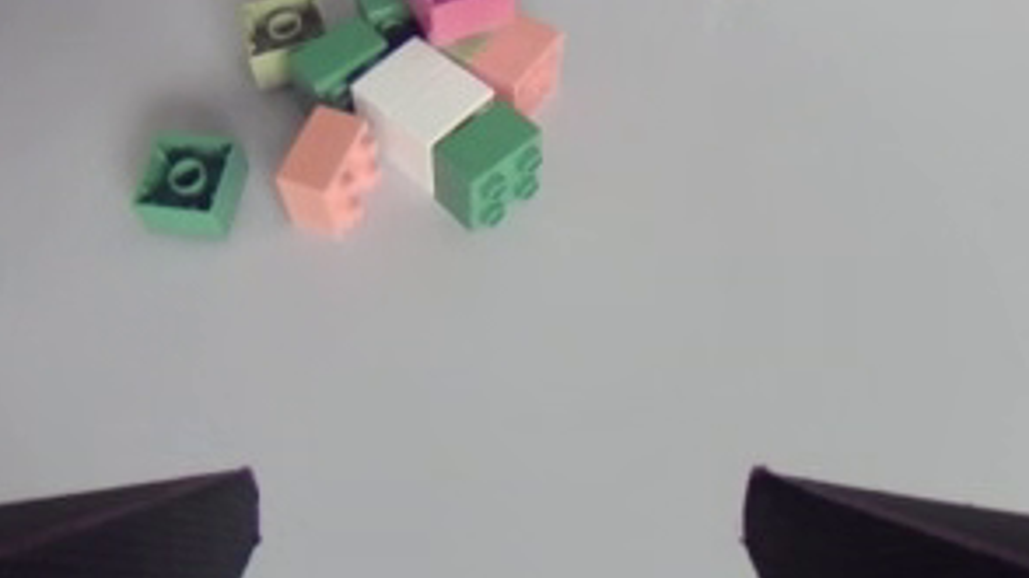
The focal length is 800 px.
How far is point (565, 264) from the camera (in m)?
0.272
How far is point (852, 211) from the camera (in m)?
0.287
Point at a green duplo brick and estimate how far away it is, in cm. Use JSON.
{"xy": [327, 61], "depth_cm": 26.7}
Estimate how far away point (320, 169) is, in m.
0.248
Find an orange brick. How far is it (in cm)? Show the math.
Pixel: (327, 173)
Edges: (288, 156), (370, 188)
Span in pixels = √((370 − 288)² + (188 − 156)²) = 88 px
Physical span ≈ 2.9 cm
Distance = focal length × physical span / span in pixels = 800 × 2.9 / 88 = 26.4 cm
